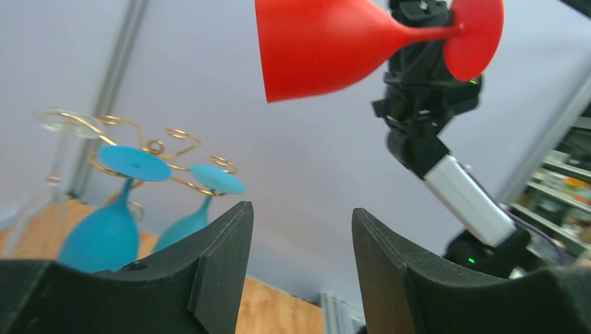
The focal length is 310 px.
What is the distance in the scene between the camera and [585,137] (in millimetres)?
3682

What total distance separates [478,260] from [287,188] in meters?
0.470

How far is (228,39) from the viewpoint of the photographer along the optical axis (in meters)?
0.732

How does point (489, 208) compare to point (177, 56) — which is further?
point (177, 56)

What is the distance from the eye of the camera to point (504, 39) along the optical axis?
0.701 m

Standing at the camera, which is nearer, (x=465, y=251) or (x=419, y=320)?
(x=419, y=320)

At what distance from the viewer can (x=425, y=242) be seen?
2.796 feet

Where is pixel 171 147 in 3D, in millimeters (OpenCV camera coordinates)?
(-318, -48, 801)

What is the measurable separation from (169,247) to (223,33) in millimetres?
731

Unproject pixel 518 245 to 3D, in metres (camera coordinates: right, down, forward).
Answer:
(0.339, 0.119, 0.459)

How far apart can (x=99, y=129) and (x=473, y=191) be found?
51.2cm

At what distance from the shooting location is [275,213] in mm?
841

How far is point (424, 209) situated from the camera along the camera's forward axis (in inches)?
32.53

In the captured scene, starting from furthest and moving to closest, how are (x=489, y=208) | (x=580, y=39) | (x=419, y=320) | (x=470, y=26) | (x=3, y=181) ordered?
(x=580, y=39)
(x=3, y=181)
(x=489, y=208)
(x=470, y=26)
(x=419, y=320)

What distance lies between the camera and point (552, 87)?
2.373 ft

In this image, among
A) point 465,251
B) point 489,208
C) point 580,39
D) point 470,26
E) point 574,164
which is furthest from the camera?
point 574,164

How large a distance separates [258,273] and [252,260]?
0.045 meters

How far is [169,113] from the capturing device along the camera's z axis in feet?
2.555

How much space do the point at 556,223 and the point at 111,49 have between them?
4.671 meters

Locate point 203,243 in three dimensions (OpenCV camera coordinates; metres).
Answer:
(-0.027, 0.023, 0.093)

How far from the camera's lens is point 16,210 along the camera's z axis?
2.180 ft

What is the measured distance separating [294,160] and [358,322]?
0.483 meters

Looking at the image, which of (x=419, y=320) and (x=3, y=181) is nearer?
(x=419, y=320)
